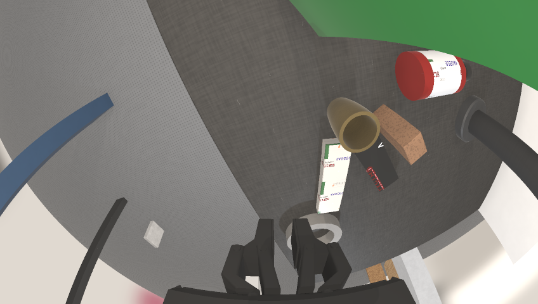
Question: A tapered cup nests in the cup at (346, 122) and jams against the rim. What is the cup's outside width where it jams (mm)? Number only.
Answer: 38

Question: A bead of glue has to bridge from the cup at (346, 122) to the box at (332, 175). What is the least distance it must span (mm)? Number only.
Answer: 18

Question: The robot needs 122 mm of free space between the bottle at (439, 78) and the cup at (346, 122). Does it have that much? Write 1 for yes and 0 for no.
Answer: 0

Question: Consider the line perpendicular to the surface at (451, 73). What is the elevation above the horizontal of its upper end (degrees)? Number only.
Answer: 76

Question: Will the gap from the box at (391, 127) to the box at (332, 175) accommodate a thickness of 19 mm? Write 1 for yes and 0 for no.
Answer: 1

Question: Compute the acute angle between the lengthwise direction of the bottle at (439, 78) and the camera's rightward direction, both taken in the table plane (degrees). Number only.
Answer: 15

